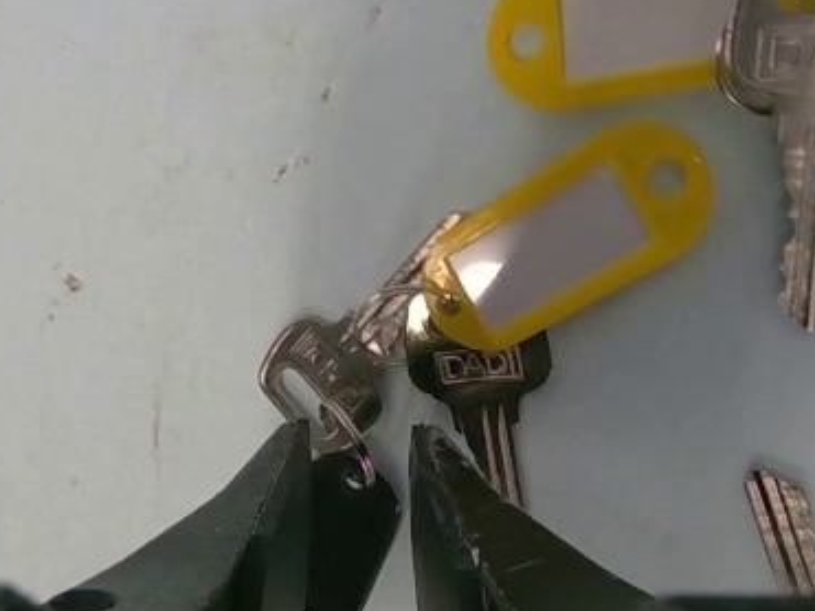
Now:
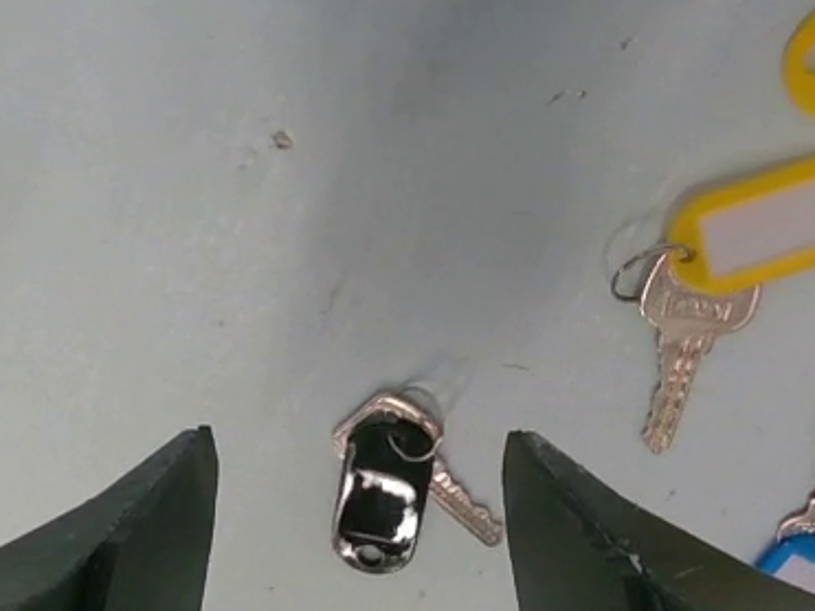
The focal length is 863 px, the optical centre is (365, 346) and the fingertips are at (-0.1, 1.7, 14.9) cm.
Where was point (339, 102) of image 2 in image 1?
[105, 233]
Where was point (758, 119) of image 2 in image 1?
[491, 131]
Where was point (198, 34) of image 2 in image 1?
out of view
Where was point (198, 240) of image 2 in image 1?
[39, 398]
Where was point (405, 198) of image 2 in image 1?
[182, 314]
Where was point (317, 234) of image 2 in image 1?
[122, 368]
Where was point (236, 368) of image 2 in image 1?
[96, 527]
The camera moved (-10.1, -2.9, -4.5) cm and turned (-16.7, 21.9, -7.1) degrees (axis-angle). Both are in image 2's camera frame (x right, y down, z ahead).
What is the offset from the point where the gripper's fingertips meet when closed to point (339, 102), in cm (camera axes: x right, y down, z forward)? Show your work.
In image 1: (105, 233)
Lens distortion: small
Corrected for the turn = (105, 233) rotated by (16.7, -21.9, 7.1) degrees = (-342, -177)
Disparity in x = -342 − 339 = -681 px
Pixels from centre = -342 − 365 = -707 px
Depth = (focal length × move right − pixels from centre × move ahead) ÷ disparity = (863 × (-10.1) − (-707) × (-4.5)) ÷ (-681) = (-8716.3 − 3181.5) ÷ (-681) = -11897.8 ÷ (-681) = 17.5 cm
Right of the camera = (x − centre x) × depth ÷ focal length = (339 − 365) × 17.5 ÷ 863 = -0.5 cm
Down from the camera = (y − centre y) × depth ÷ focal length = (102 − 346) × 17.5 ÷ 863 = -4.9 cm
Offset = (right, down, depth) − fingertips = (-0.5, -4.9, 17.5) − (-0.1, 1.7, 14.9) = (-0.4, -6.6, 2.6) cm
Would the fingertips close on that exact spot? no
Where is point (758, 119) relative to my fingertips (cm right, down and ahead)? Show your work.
In image 1: (491, 131)
Lens distortion: small
Corrected for the turn = (491, 131) rotated by (16.7, -21.9, 7.1) degrees = (197, -175)
Disparity in x = 197 − 758 = -561 px
Pixels from centre = 197 − 365 = -168 px
Depth = (focal length × move right − pixels from centre × move ahead) ÷ disparity = (863 × (-10.1) − (-168) × (-4.5)) ÷ (-561) = (-8716.3 − 756) ÷ (-561) = -9472.3 ÷ (-561) = 16.9 cm
Right of the camera = (x − centre x) × depth ÷ focal length = (758 − 365) × 16.9 ÷ 863 = 7.7 cm
Down from the camera = (y − centre y) × depth ÷ focal length = (119 − 346) × 16.9 ÷ 863 = -4.4 cm
Offset = (right, down, depth) − fingertips = (7.7, -4.4, 16.9) − (-0.1, 1.7, 14.9) = (7.8, -6.1, 2.0) cm
Would the fingertips close on that exact spot? no
